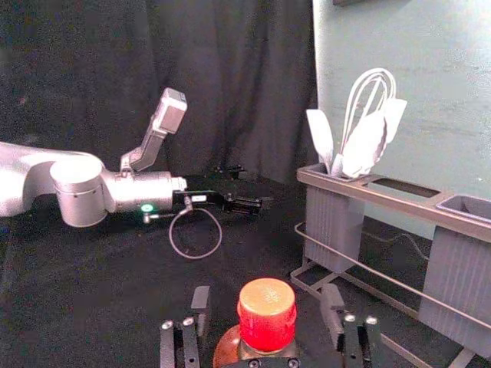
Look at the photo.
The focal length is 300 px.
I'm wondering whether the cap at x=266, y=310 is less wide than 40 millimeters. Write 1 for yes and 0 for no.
1
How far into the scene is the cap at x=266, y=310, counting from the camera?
Looks like 0.134 meters.
